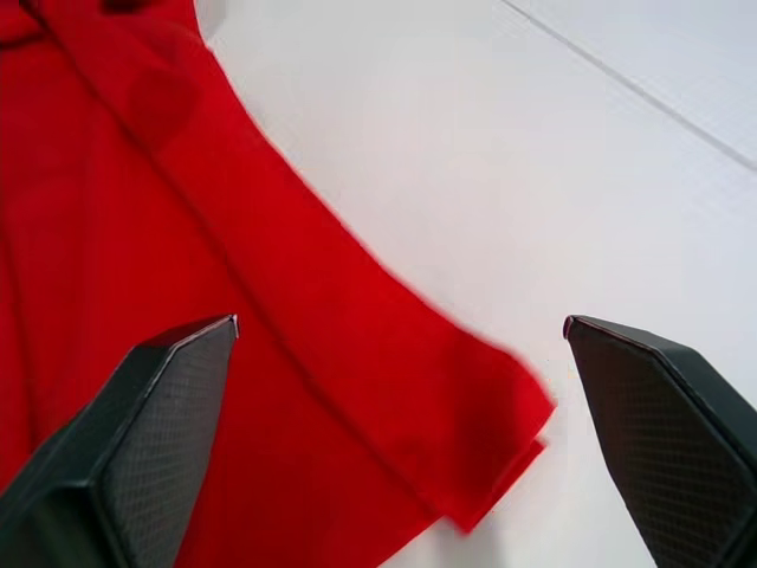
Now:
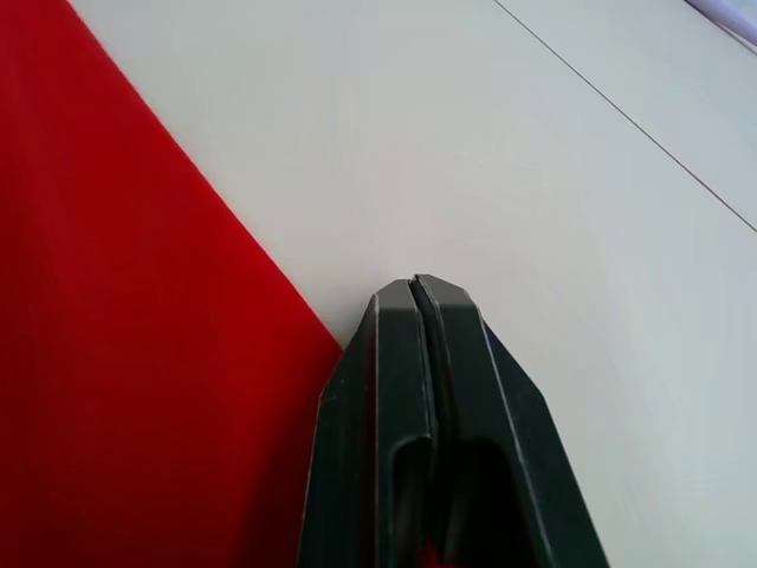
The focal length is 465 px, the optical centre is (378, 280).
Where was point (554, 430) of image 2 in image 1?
on the gripper
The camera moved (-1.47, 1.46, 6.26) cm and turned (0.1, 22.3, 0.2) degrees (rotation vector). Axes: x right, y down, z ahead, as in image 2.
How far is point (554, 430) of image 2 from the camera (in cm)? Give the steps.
In image 1: it moves with the camera, so can't triangulate
Estimated depth ~ 5.9 cm
